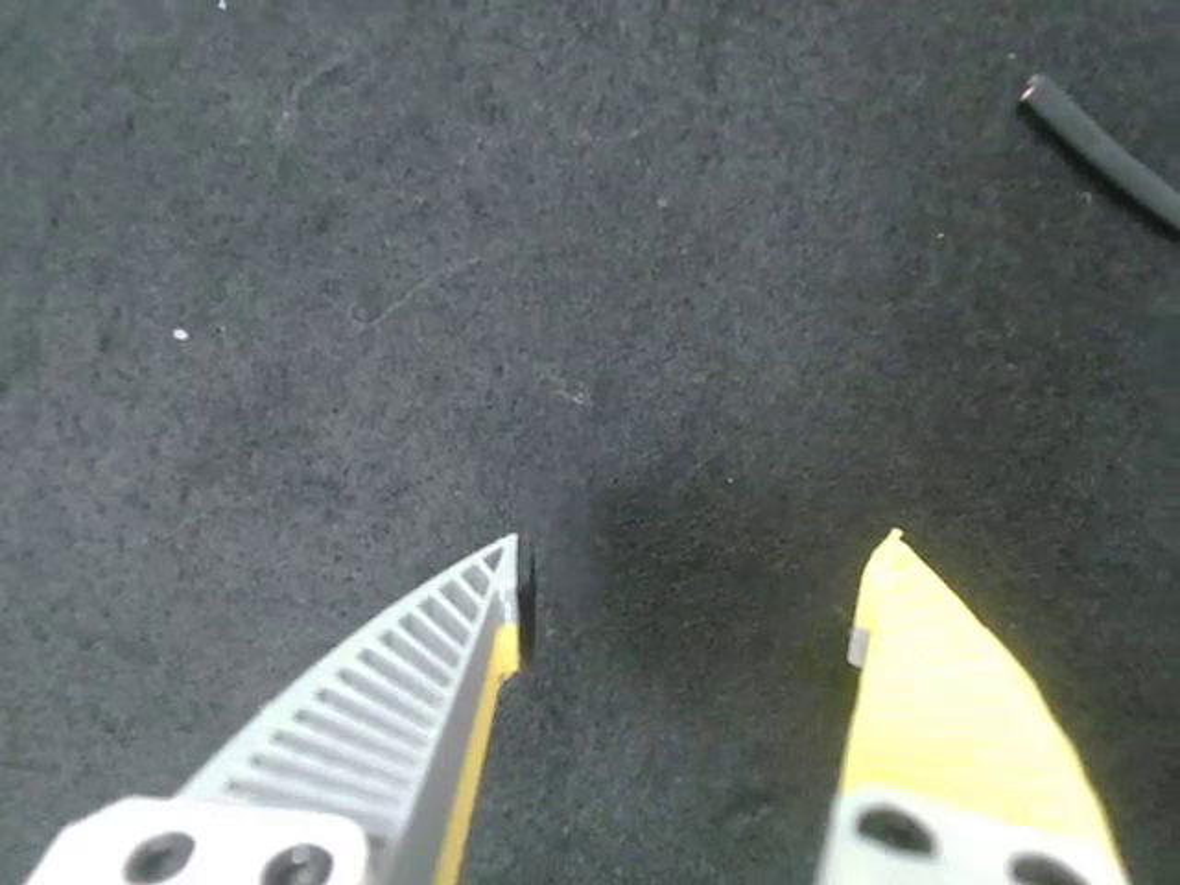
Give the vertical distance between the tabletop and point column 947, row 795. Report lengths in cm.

6.6 cm

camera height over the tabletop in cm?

14.1 cm

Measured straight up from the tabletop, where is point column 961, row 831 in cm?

7.2 cm

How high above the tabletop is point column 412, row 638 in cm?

4.2 cm

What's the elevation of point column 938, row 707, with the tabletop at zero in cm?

5.3 cm

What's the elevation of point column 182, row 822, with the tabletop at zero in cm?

7.4 cm

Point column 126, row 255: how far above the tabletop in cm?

0.0 cm

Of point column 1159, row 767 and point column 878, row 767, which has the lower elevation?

point column 1159, row 767

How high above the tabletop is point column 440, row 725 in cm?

5.7 cm

